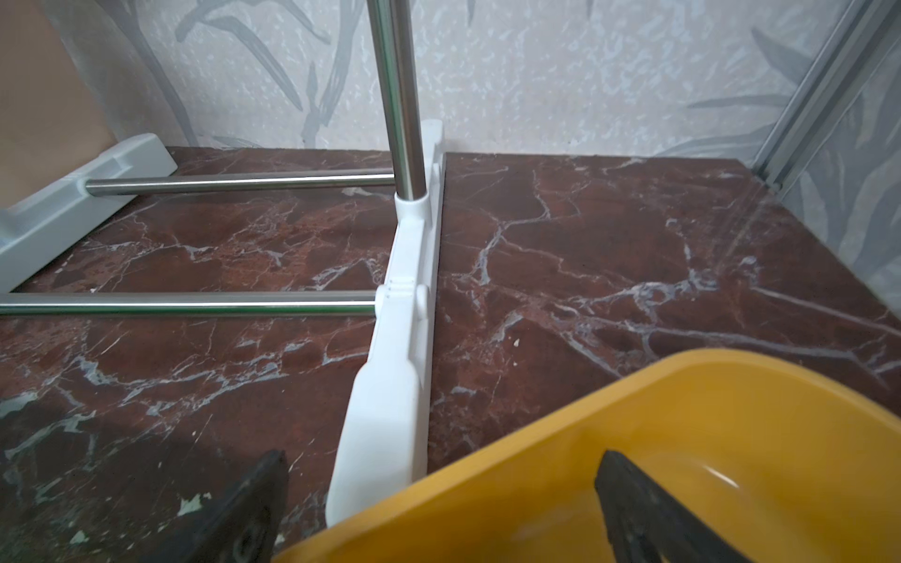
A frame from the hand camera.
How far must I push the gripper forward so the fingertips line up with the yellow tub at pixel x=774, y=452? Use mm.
Along where the gripper points, the separation between its tips and the yellow tub at pixel x=774, y=452 is 25 mm.

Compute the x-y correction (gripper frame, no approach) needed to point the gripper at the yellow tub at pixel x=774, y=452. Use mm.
To line the gripper up with the yellow tub at pixel x=774, y=452 in its own frame, it should move 135 mm right and 27 mm down.

